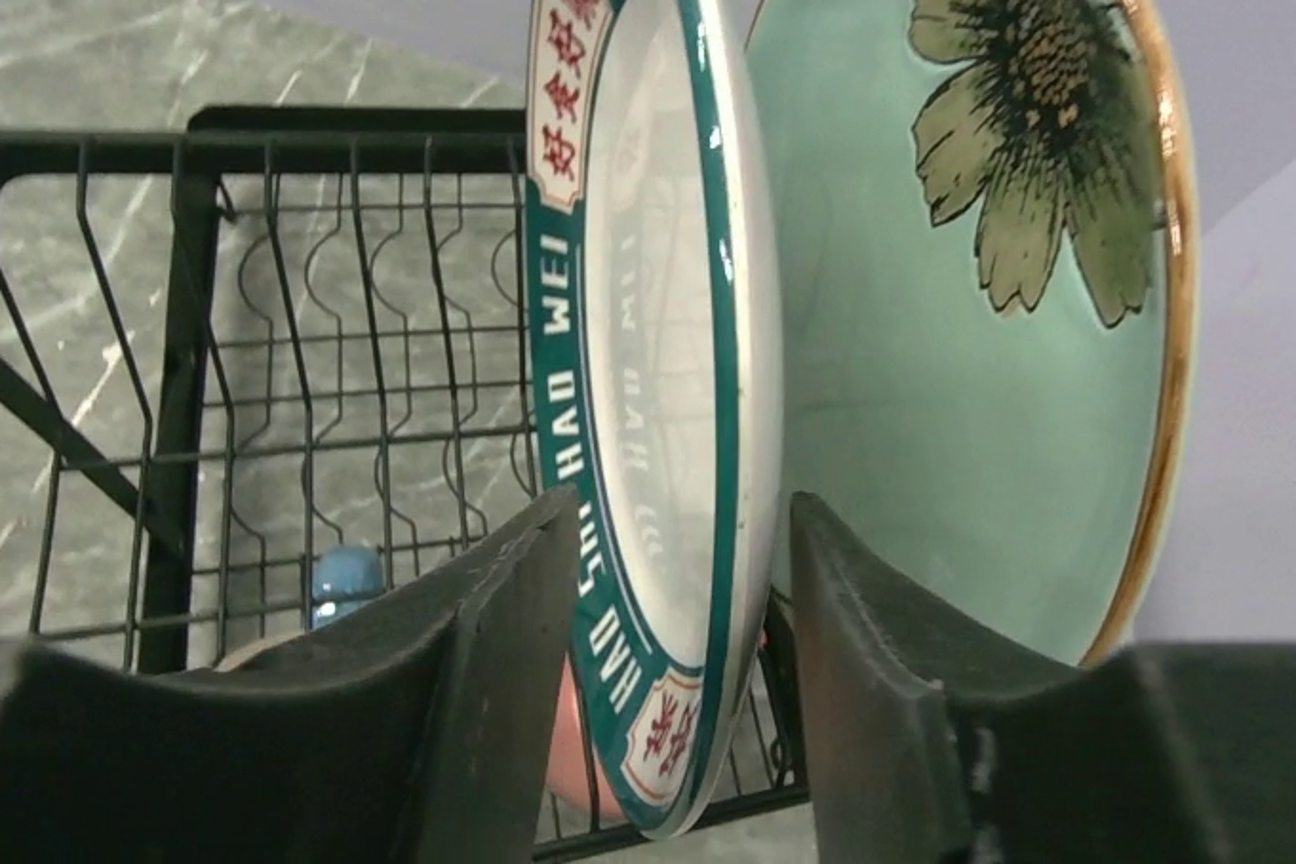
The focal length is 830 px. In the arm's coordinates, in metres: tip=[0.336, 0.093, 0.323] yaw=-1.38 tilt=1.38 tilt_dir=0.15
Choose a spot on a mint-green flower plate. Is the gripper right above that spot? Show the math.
Mint-green flower plate: pixel (958, 332)
Going straight down, the gripper lands at: (681, 507)
Error right in the picture ≈ 0.060 m
Error up in the picture ≈ 0.045 m
Picture right, in the arm's axes = (cos(yaw), sin(yaw)) = (cos(-1.38), sin(-1.38)) = (0.190, -0.982)
Picture up, in the arm's axes = (-sin(yaw), cos(yaw)) = (0.982, 0.190)
Move = error right * picture right + error up * picture up = 0.060 * (0.190, -0.982) + 0.045 * (0.982, 0.190) = (0.056, -0.050) m
New position = tip + move = (0.336, 0.093) + (0.056, -0.050) = (0.392, 0.043) m
Length of the move = sqrt(0.056^2 + (-0.050)^2) = 0.075 m
Lined up (within 0.02 m)? 0.075 >= 0.02, so no
